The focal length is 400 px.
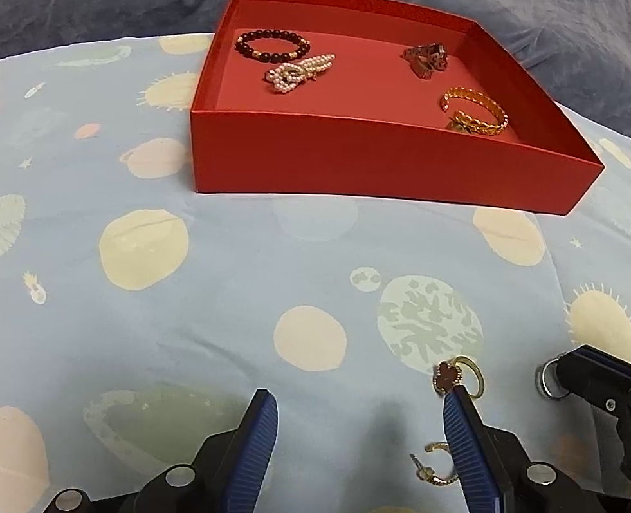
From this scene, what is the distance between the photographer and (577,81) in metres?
0.72

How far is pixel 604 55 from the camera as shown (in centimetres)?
69.5

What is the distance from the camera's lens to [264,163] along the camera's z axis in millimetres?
189

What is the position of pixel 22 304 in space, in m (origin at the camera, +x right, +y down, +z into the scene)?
(-0.138, 0.017, 0.148)

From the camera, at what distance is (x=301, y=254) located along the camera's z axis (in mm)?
185

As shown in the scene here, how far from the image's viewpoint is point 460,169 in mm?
202

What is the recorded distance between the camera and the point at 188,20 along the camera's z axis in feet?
2.14

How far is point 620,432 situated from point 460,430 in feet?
0.26

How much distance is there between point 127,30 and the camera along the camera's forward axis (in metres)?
0.65

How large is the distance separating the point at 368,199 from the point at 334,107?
9.4 centimetres

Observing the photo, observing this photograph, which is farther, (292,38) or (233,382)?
(292,38)

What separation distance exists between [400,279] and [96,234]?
15.1 centimetres

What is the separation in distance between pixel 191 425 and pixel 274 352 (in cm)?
4.4

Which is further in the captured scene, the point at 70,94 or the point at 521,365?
the point at 70,94

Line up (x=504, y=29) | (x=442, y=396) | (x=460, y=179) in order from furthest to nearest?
1. (x=504, y=29)
2. (x=460, y=179)
3. (x=442, y=396)

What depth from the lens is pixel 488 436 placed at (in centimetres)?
8.4

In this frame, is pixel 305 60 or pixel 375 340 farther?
pixel 305 60

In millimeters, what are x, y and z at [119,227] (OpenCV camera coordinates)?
(-97, -16, 181)

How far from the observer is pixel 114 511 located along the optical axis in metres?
0.07

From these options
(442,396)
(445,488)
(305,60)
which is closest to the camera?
(445,488)

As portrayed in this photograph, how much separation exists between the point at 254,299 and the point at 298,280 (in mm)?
22

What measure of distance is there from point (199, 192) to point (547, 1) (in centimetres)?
111.6

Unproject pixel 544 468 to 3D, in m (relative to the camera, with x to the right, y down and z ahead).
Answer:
(0.049, 0.045, 0.067)
